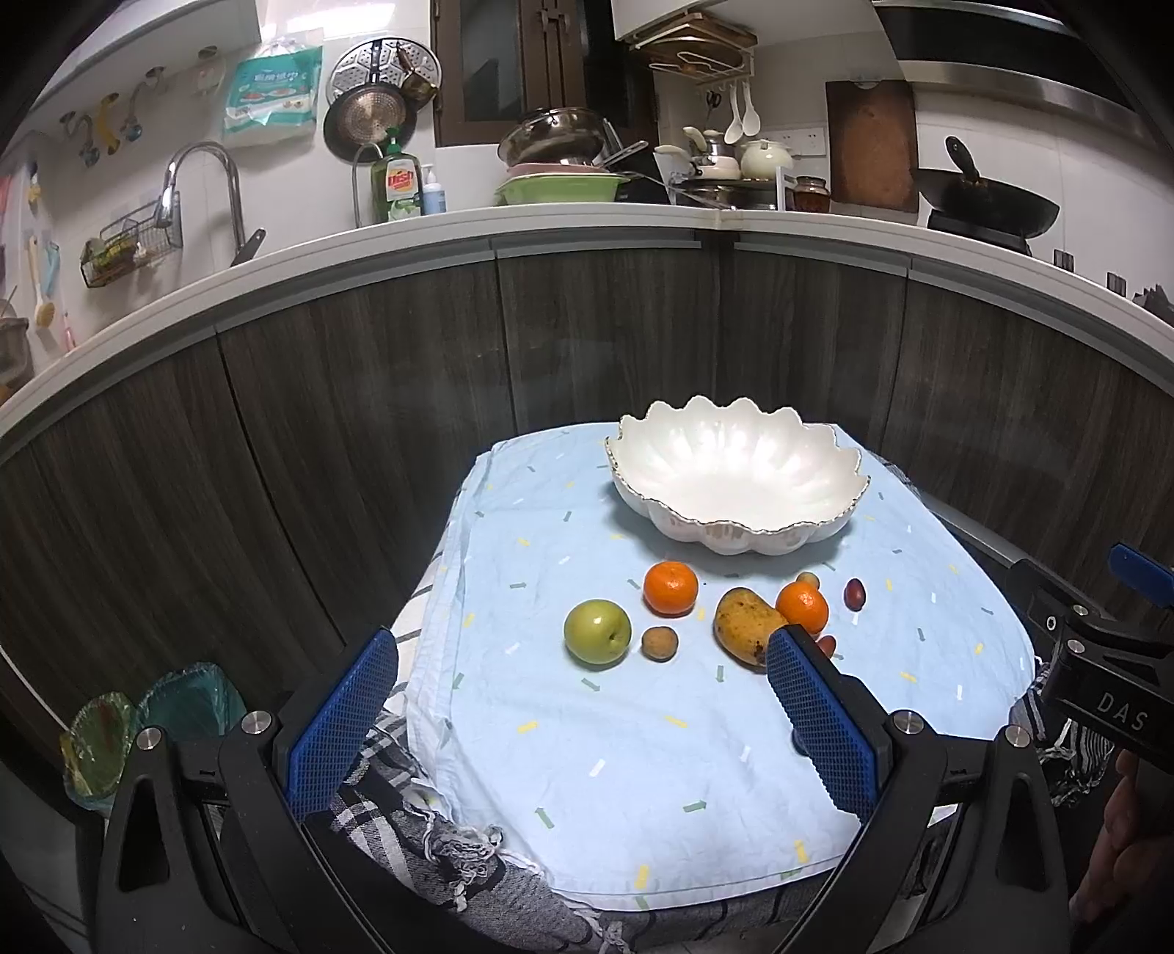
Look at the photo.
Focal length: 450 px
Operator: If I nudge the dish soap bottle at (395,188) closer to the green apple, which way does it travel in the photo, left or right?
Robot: right
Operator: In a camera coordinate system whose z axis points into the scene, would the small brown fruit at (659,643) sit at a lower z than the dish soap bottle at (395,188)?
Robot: yes
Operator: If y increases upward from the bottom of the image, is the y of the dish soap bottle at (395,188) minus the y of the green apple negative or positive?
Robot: positive
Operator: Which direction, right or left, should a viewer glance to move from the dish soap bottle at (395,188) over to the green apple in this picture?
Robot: right
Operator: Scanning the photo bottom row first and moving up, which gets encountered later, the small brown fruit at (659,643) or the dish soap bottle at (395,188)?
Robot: the dish soap bottle
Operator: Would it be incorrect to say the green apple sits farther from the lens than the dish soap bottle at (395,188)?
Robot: yes
